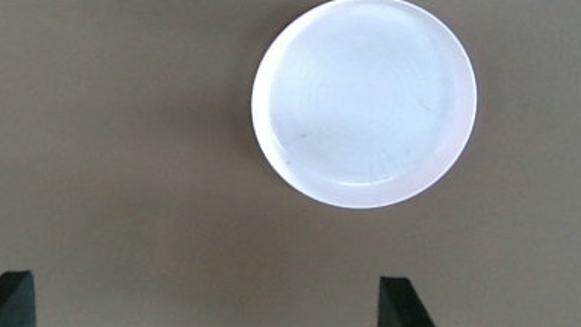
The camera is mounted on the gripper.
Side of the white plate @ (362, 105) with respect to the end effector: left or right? Going by the photo, right.
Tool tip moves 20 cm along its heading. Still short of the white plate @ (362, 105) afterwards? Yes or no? Yes.
